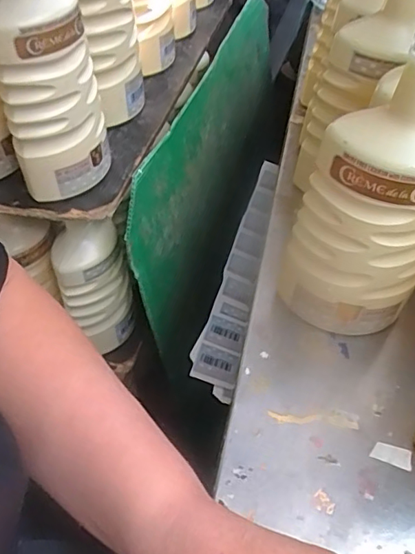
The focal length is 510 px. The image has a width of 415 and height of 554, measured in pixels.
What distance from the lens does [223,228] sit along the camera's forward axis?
744 mm

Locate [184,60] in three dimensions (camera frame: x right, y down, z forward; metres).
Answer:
(-0.030, -0.279, 0.650)

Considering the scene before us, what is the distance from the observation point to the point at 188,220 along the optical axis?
65.9 cm

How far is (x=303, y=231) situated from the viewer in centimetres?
38.8

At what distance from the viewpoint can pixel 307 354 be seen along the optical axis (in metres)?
0.415

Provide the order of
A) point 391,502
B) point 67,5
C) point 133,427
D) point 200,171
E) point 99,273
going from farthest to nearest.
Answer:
point 200,171 → point 99,273 → point 67,5 → point 391,502 → point 133,427

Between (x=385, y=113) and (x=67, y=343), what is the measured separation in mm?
242

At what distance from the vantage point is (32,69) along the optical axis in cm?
39.6

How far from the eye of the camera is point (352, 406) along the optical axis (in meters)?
0.384

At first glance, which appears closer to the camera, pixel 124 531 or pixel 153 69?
pixel 124 531

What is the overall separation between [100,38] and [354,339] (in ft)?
1.221

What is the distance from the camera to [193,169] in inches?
25.67

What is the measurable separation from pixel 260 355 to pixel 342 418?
0.252 ft

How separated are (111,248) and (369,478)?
372 millimetres

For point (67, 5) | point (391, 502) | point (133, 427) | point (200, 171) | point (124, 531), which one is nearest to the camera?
point (124, 531)

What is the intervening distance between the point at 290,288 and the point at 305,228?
0.062 metres

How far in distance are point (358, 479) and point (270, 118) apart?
2.046 feet

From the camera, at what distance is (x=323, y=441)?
367 mm

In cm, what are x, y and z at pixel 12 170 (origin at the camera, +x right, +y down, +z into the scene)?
(-19.5, -10.7, 52.0)

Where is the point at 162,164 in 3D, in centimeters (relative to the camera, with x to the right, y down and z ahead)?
(-5.1, -12.6, 57.0)

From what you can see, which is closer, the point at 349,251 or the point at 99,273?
the point at 349,251

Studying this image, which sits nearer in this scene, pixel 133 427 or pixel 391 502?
pixel 133 427

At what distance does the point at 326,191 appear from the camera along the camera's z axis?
0.346 meters
